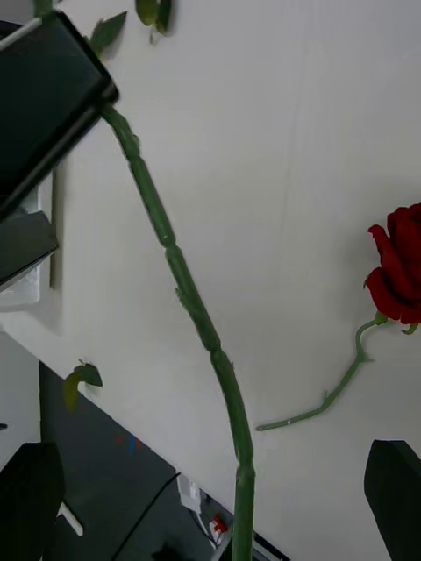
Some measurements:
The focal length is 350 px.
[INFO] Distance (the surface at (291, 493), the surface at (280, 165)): 36.5 centimetres
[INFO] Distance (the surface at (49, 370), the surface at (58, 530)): 138.6 centimetres
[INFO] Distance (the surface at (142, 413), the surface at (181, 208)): 34.1 centimetres
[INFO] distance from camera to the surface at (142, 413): 56.6 centimetres
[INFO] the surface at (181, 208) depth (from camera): 45.8 centimetres
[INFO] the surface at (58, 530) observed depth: 278.1 centimetres
